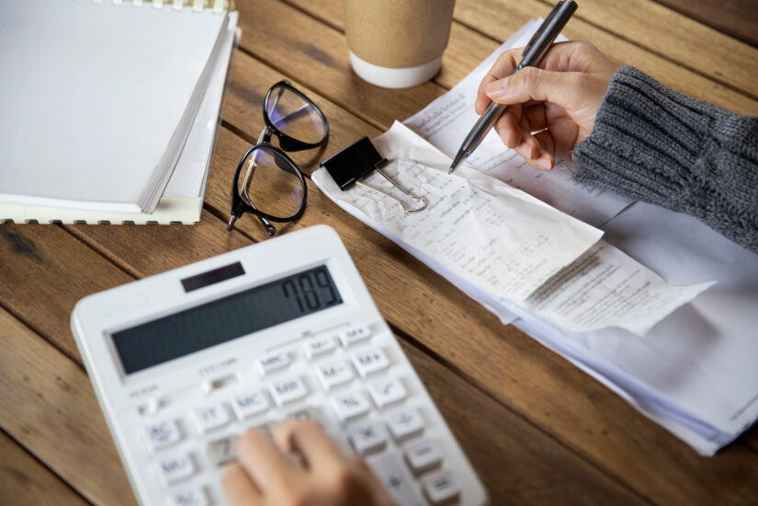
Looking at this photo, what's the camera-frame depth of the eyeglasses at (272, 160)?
approximately 61.7cm
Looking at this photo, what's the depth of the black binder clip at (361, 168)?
approximately 61.0cm
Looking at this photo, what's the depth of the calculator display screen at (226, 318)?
approximately 51.6cm
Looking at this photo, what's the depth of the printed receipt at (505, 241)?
approximately 58.2cm
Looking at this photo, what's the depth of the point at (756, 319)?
approximately 56.6cm
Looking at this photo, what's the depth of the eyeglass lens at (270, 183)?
approximately 61.6cm
